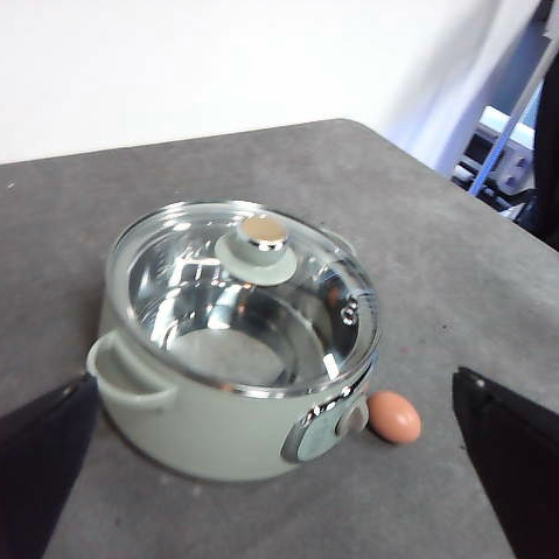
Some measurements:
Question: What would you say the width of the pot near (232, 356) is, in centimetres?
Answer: My estimate is 22.1 centimetres.

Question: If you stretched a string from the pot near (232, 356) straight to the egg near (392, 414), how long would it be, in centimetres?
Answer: It comes to 17.5 centimetres.

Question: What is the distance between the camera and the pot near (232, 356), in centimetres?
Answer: It's roughly 56.7 centimetres from the lens.

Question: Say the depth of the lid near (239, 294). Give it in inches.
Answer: Depth: 22.6 inches.

